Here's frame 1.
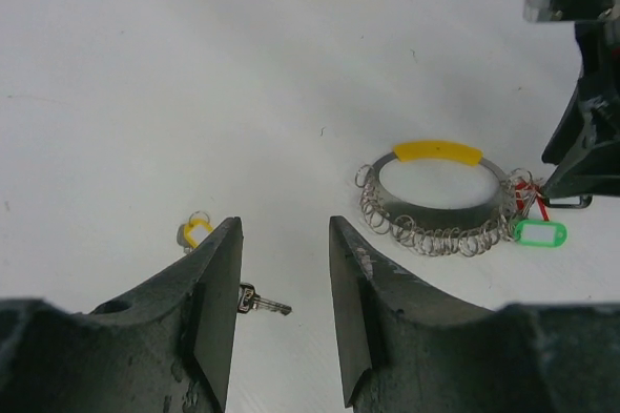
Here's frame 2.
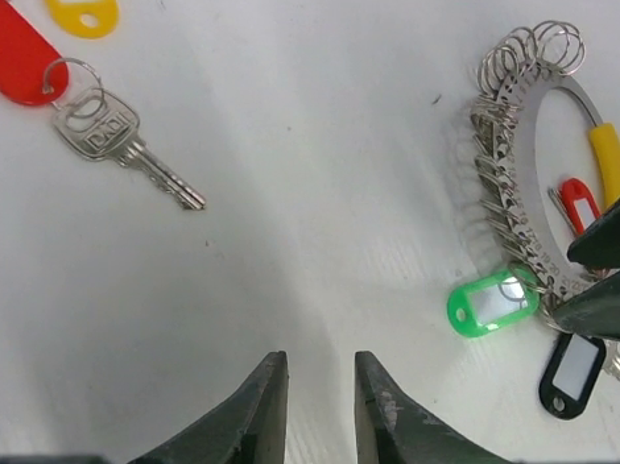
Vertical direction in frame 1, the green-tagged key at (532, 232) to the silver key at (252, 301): down.
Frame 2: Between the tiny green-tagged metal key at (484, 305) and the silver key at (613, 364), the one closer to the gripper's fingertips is the tiny green-tagged metal key.
